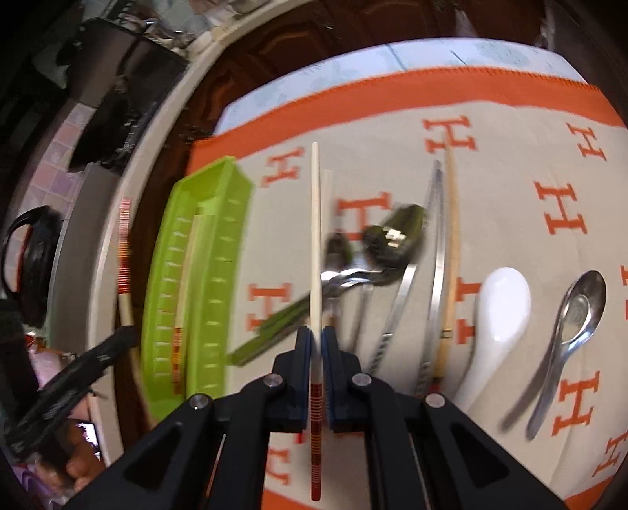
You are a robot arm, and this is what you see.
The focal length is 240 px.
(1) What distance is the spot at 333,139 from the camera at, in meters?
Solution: around 0.221 m
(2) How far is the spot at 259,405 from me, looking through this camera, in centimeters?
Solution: around 6.5 cm
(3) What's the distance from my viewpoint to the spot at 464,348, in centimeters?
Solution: around 12.8 cm
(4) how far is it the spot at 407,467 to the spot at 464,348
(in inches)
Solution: around 4.6 in
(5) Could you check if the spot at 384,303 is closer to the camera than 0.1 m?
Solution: no
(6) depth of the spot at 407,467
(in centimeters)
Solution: around 4.0 cm
